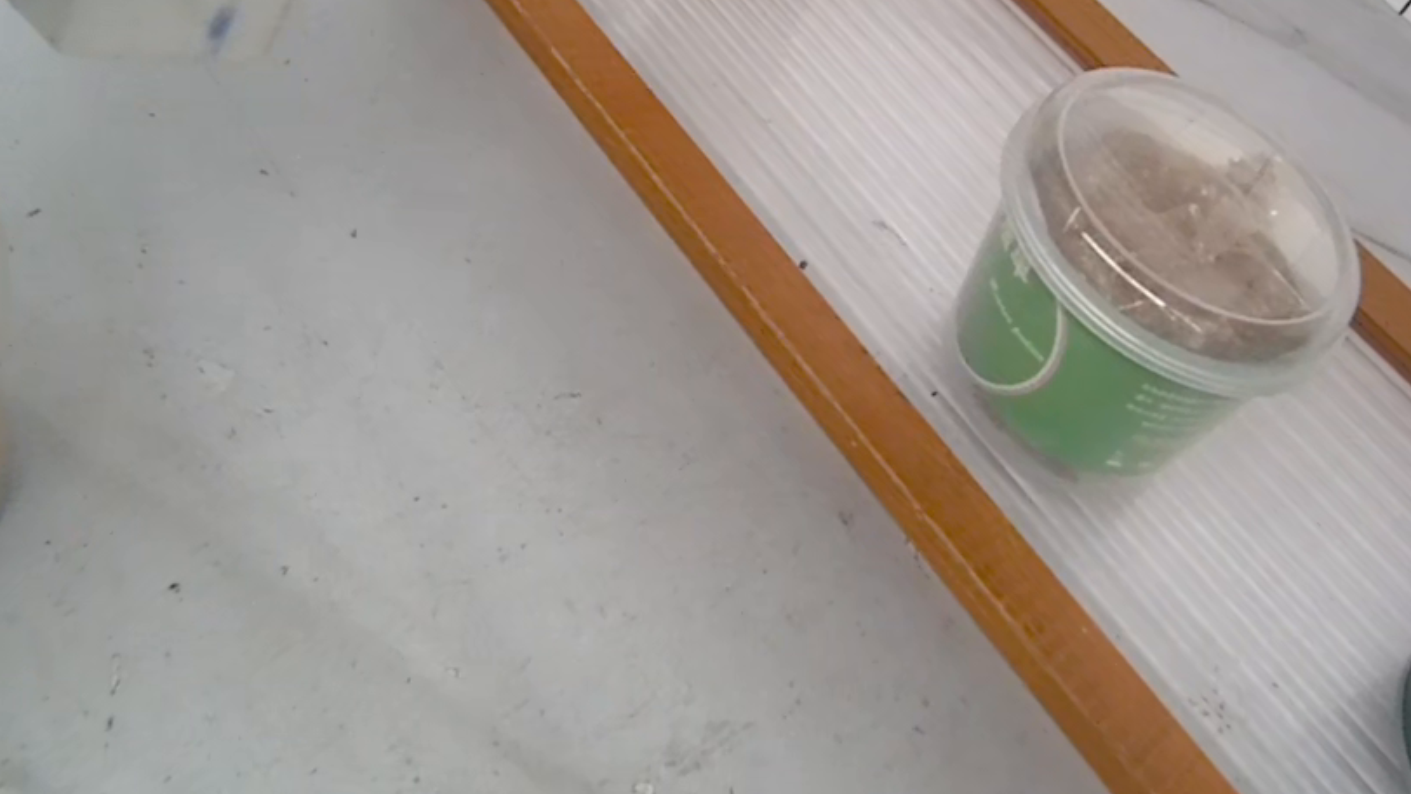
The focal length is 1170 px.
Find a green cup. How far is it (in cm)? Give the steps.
Position in the image: (1168, 267)
Opposite edges: (965, 366), (1294, 164)
Size in pixels = √((1294 − 965)² + (366 − 164)²) = 386 px
Physical size ≈ 8.5 cm
Distance = focal length × physical size / size in pixels = 1170 × 8.5 / 386 = 25.8 cm
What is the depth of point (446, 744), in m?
0.224
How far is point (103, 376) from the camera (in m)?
0.250
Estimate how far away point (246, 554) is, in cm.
23.6
